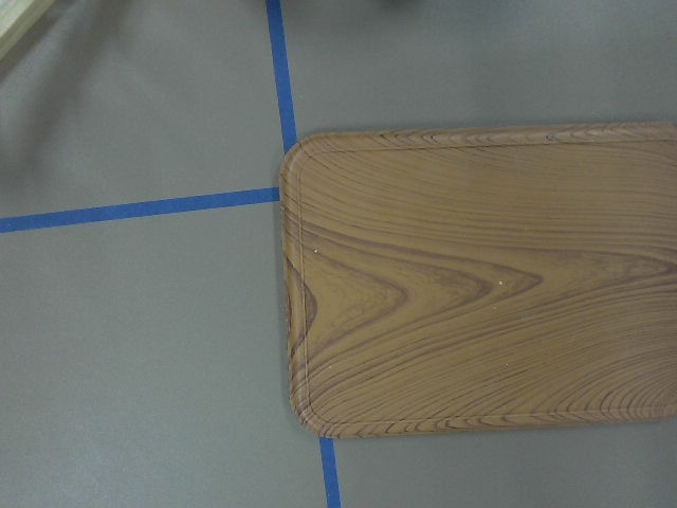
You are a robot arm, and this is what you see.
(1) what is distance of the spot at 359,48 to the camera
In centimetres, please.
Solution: About 34.6 cm
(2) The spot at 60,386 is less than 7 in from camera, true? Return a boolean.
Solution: False
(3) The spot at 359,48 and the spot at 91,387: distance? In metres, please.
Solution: About 0.307 m
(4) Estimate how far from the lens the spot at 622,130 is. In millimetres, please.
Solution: About 346 mm
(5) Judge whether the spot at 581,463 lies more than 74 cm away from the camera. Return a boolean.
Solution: False
